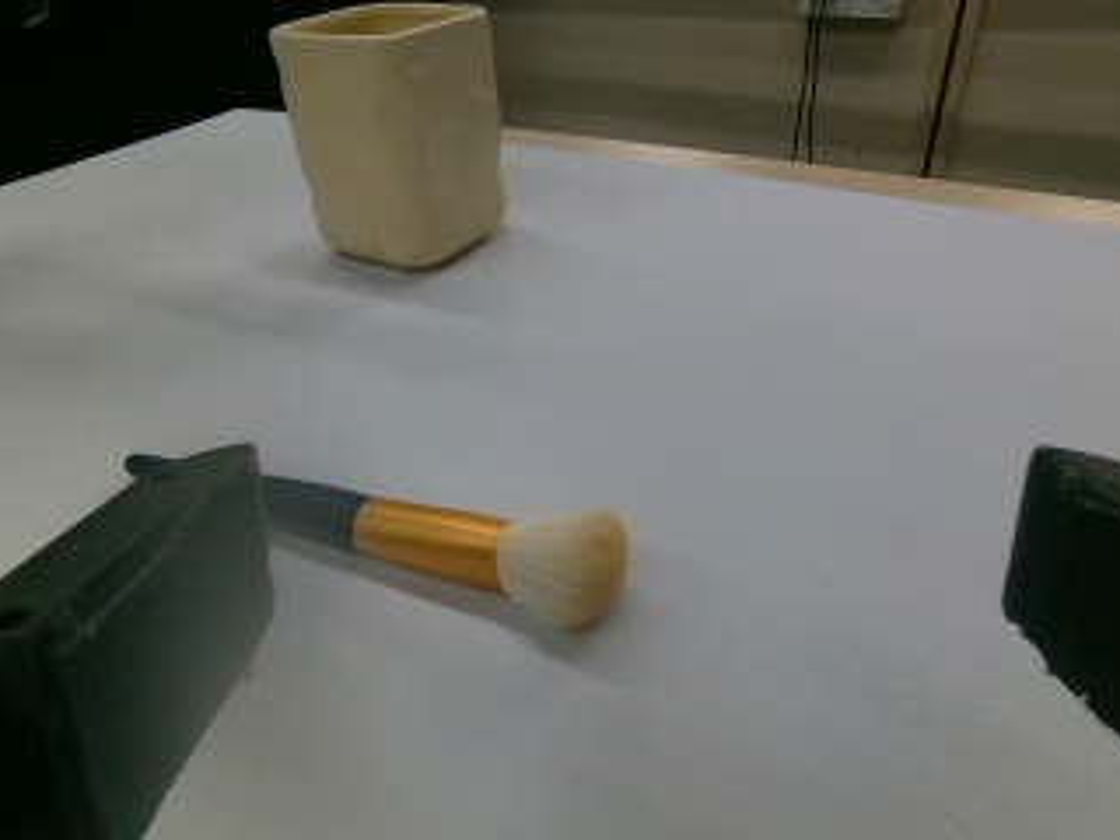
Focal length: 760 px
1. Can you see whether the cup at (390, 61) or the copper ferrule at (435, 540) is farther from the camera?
cup
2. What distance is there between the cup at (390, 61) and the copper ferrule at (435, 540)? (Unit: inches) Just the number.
8.5
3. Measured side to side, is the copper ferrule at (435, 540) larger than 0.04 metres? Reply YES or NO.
NO.
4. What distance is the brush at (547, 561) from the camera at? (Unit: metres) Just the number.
0.185
